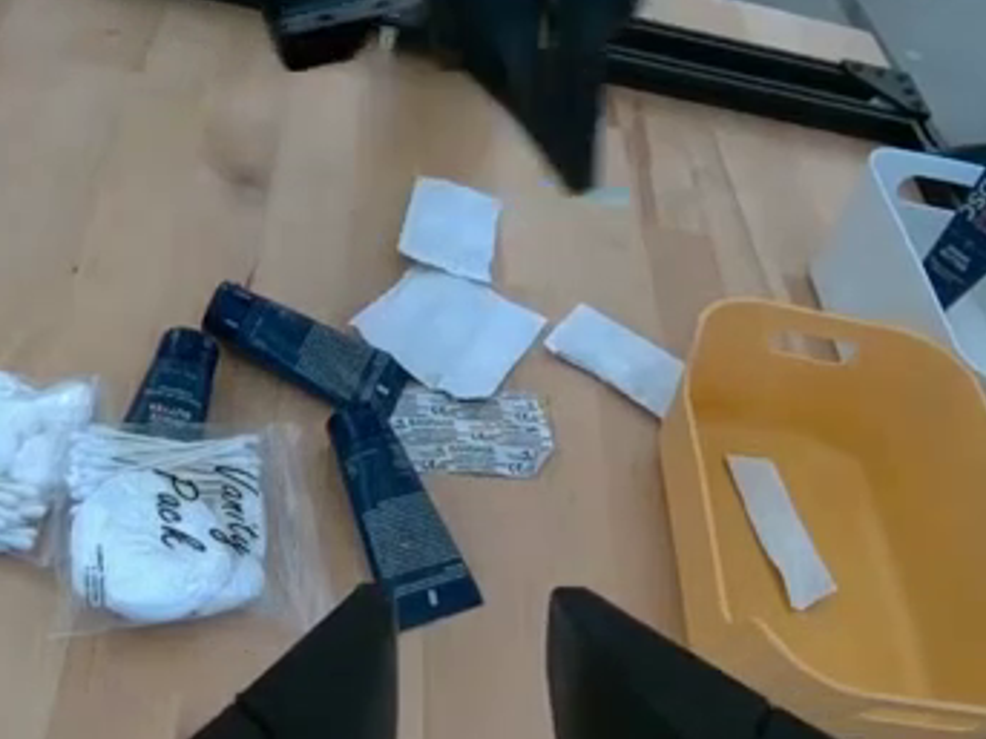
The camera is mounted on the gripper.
Would the yellow tray at pixel column 938, row 659 require a move to the left to line up with the stationary gripper? Answer in JSON.
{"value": true}
In the direction the gripper is pointing, would moving 0.11 metres take the fingertips beyond the yellow tray at pixel column 938, row 659? Answer in JSON.
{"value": false}
Seen from the wrist camera, is moving the dark blue shave butter tube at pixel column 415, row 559 toward the yellow tray at pixel column 938, row 659 a move to the right or to the left? Answer in JSON.
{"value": "right"}
Which vertical image direction should the gripper follow to line up with the yellow tray at pixel column 938, row 659? Answer in JSON.
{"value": "down"}
